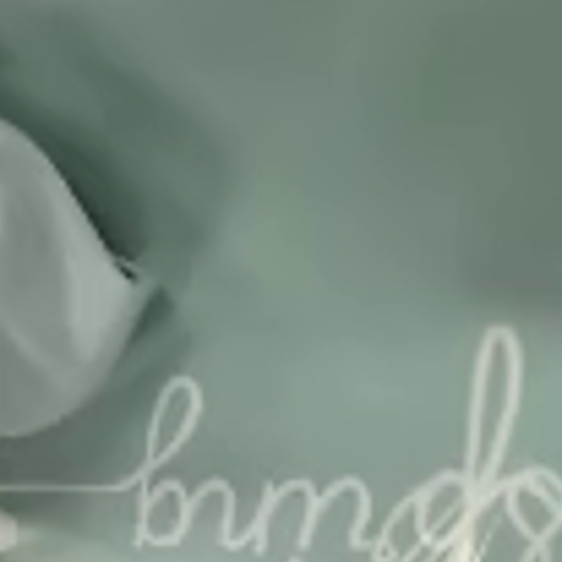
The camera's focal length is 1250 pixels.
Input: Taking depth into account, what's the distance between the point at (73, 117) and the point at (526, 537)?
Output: Roughly 4.3 inches in a straight line.
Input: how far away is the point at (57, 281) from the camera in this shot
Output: I'd say 8.9 inches.
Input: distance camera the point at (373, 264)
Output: About 8.0 inches.
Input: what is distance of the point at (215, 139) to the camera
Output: Somewhere near 8.3 inches.
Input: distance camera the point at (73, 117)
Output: I'd estimate 8.9 inches.
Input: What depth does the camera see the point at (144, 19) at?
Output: 8.3 inches from the camera.
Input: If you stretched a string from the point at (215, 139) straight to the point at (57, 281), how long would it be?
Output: roughly 1.6 inches
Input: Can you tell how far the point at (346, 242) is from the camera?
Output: It's about 8.1 inches away.
